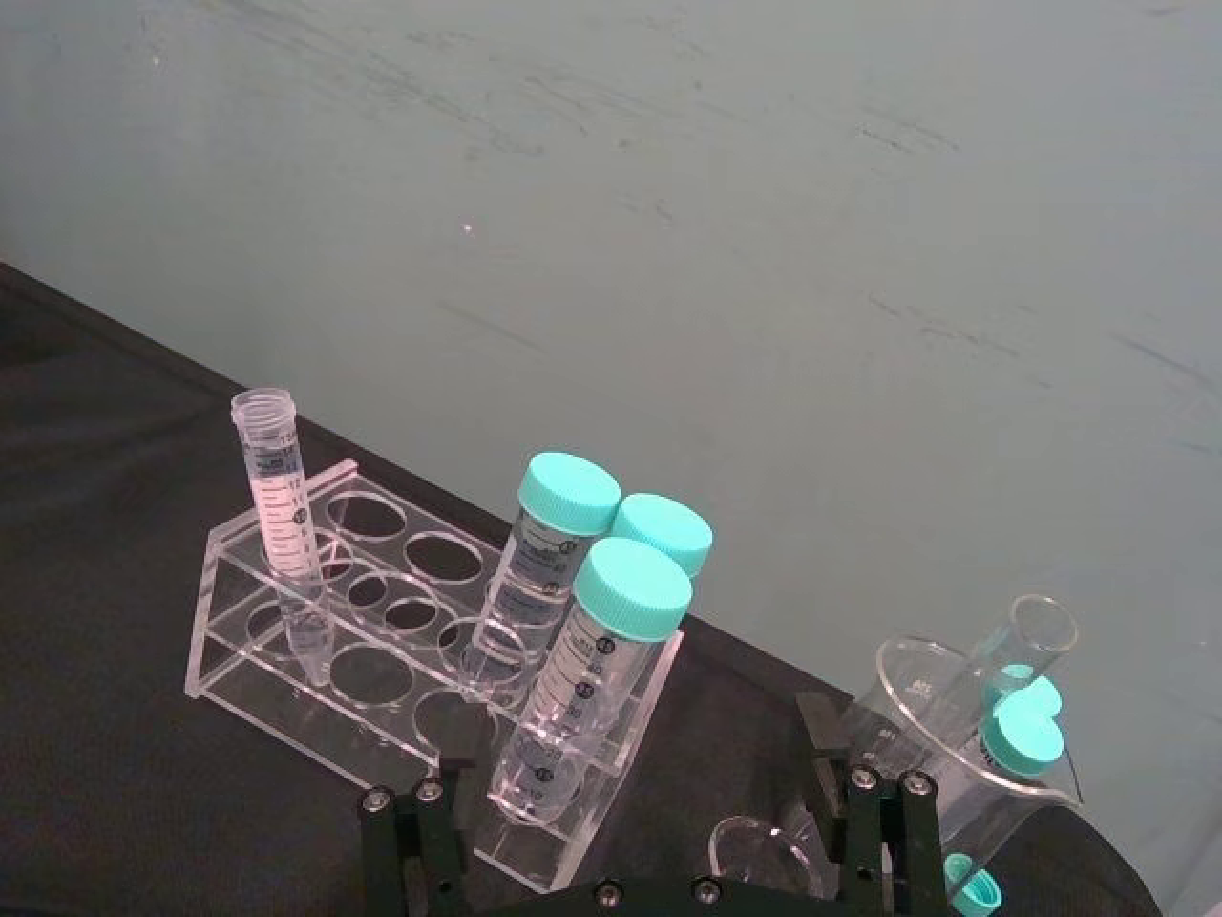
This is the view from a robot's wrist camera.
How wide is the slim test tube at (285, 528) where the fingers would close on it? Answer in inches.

0.6 inches

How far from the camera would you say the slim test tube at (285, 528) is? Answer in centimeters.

24.2 centimeters

